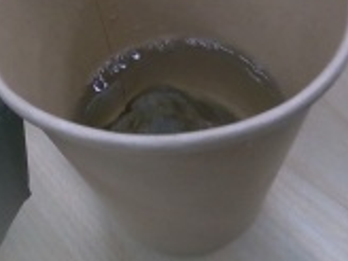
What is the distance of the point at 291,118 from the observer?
75mm

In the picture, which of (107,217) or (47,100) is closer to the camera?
(47,100)

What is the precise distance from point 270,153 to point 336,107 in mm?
91

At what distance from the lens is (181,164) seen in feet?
0.26

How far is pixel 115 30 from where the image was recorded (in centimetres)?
13.4

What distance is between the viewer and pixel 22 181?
0.304 feet

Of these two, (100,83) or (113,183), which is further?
(100,83)

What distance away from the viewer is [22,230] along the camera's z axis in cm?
15.2

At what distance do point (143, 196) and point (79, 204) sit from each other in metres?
0.07

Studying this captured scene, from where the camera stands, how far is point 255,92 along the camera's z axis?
13.7 centimetres

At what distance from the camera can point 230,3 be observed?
128 millimetres

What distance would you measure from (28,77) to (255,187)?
0.06m

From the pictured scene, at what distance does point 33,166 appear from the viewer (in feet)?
0.54

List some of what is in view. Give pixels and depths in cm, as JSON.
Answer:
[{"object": "brown paper cup", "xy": [168, 66], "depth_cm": 14.3}]

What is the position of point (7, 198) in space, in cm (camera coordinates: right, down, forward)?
(-3.1, 1.3, 8.6)

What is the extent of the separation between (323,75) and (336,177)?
86mm

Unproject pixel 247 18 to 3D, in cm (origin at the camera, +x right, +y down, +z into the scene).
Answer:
(2.1, -3.2, 12.8)

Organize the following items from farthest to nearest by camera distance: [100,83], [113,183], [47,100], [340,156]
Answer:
[340,156], [100,83], [47,100], [113,183]
